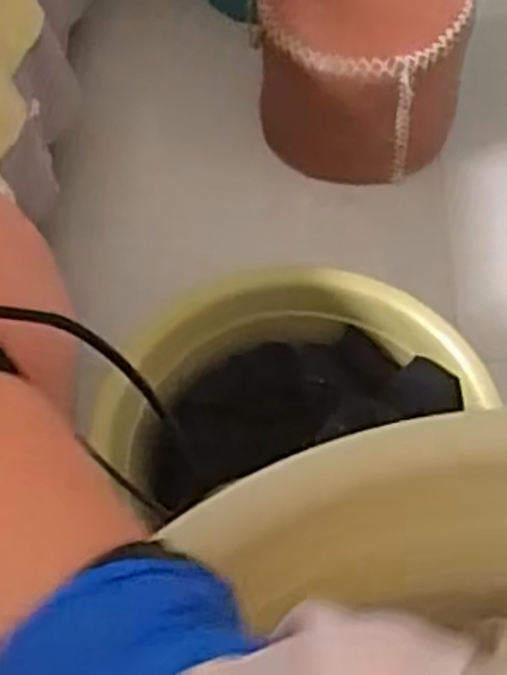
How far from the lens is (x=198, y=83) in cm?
117.8

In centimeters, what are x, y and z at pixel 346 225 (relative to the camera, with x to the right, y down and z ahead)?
(11.7, -13.8, 116.8)

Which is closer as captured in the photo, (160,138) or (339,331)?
(339,331)

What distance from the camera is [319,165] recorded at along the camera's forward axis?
3.718ft

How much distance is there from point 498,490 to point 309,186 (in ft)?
2.816

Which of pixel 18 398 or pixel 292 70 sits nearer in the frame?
pixel 18 398

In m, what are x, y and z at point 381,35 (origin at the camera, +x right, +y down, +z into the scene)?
(0.136, -0.315, 1.002)

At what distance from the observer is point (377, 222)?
115.1 cm

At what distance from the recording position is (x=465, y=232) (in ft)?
3.723

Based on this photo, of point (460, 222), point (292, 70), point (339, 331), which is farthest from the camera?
point (460, 222)

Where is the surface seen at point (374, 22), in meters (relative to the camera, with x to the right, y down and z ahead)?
(0.131, -0.333, 1.016)

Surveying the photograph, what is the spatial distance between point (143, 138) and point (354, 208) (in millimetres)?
277

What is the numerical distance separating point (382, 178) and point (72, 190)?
0.363 meters

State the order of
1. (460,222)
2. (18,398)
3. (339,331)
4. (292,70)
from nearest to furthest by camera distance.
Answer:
(18,398) < (339,331) < (292,70) < (460,222)

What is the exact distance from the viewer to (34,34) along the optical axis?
37.36 inches

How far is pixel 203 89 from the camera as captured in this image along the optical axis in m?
1.178

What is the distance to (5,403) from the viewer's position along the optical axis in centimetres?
27.0

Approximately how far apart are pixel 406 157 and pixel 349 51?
0.531 ft

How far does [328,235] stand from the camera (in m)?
1.178

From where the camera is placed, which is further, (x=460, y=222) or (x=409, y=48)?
(x=460, y=222)

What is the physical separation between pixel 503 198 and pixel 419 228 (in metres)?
0.109

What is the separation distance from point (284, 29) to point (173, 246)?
316 mm

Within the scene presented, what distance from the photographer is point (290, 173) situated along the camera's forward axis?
1164mm
